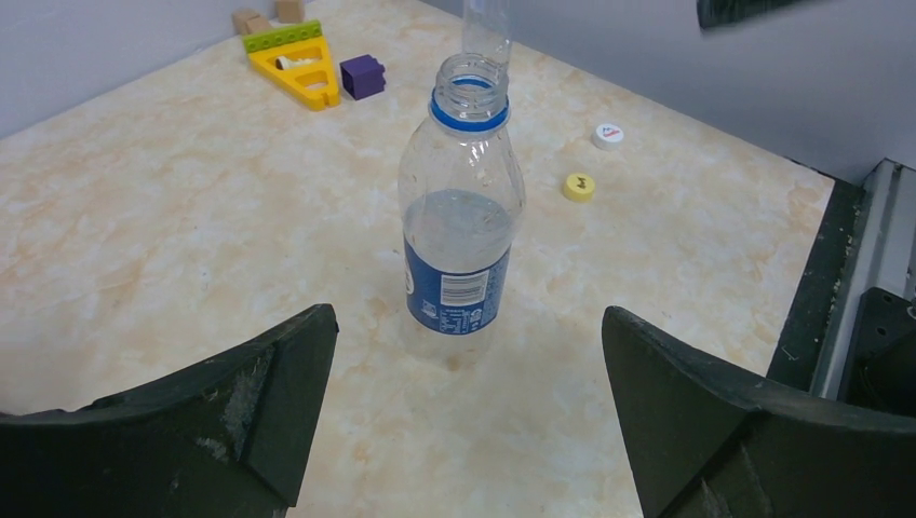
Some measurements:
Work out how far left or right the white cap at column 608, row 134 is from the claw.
right 156 millimetres

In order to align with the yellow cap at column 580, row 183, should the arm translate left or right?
right

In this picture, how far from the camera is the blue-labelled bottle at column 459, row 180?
~207 millimetres

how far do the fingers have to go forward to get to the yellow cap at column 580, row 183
~274 millimetres

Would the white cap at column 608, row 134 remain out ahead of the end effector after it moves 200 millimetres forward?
yes

